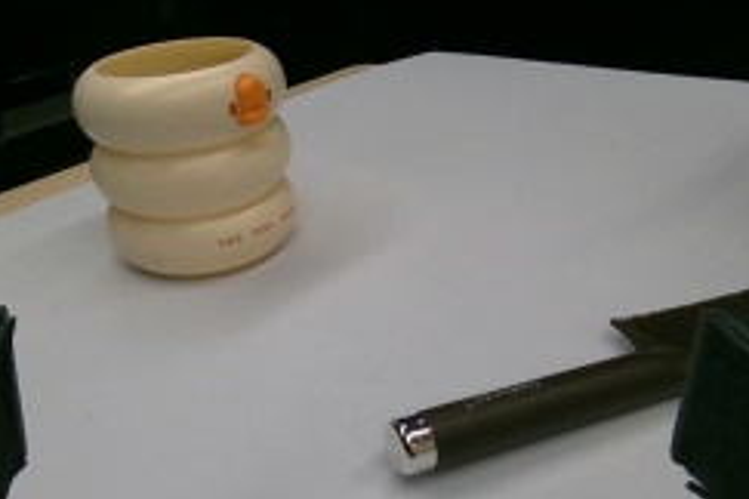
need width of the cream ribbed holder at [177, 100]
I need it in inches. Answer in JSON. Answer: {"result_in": 3.8}
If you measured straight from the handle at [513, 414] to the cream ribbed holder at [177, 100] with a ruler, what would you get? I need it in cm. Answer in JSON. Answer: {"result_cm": 19.0}
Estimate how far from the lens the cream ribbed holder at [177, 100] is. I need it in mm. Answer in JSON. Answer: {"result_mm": 288}
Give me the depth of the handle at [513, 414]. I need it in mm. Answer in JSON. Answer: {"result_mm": 213}
